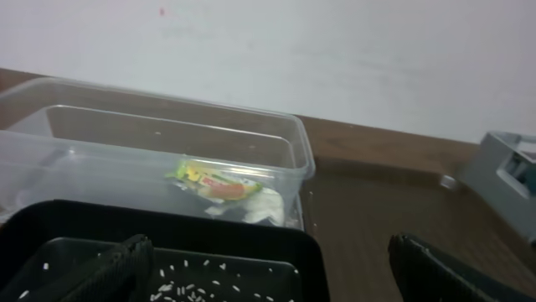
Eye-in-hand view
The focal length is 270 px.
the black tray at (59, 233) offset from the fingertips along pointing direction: 12.7 cm
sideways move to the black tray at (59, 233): left by 20.4 cm
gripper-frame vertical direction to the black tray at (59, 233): down
